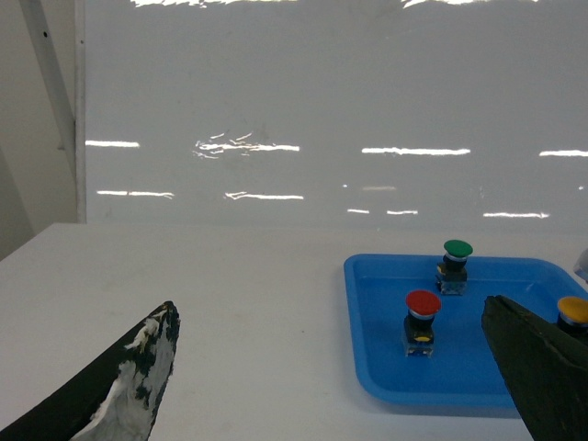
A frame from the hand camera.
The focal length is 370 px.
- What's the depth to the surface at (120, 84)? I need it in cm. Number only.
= 70.8
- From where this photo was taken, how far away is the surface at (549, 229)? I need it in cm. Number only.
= 70.8
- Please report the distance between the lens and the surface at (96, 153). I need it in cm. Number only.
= 72.8
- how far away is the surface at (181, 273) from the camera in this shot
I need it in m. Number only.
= 0.593
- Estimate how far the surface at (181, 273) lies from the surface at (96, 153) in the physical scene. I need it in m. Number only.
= 0.334
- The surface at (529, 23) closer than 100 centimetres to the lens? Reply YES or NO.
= YES
